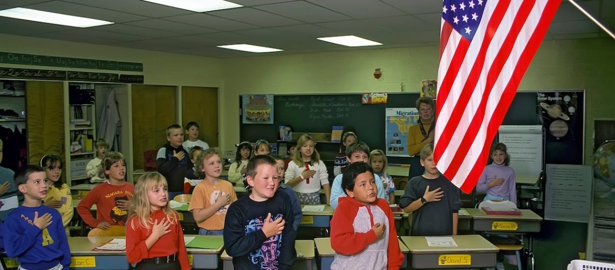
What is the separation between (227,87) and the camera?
9.55 meters

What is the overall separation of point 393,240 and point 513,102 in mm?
5090

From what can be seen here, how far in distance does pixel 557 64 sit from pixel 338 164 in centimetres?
362

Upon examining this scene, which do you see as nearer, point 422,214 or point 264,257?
point 264,257

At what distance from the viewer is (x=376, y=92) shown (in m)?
8.09

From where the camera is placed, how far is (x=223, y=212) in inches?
140

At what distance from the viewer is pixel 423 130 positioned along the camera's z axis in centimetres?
534

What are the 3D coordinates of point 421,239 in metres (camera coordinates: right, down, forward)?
(0.77, 0.71, 3.35)

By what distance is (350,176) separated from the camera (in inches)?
109

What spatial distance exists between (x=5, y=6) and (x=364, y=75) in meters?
5.24

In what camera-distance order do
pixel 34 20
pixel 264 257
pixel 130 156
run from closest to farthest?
pixel 264 257, pixel 34 20, pixel 130 156

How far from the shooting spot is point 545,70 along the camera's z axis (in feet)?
22.7

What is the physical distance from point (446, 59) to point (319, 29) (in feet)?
12.8

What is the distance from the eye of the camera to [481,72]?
208 centimetres

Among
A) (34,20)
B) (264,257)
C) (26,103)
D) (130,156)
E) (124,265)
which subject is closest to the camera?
(264,257)

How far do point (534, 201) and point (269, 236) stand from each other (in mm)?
4964

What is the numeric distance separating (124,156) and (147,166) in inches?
15.5

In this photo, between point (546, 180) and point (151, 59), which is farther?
point (151, 59)

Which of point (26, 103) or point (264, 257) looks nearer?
point (264, 257)

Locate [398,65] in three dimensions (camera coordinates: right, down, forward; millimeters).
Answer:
(1458, -1114, 7867)

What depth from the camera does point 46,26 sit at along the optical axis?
5.57 meters

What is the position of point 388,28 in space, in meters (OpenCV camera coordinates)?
(0.97, -1.27, 5.90)

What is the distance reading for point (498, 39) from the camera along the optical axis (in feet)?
6.68
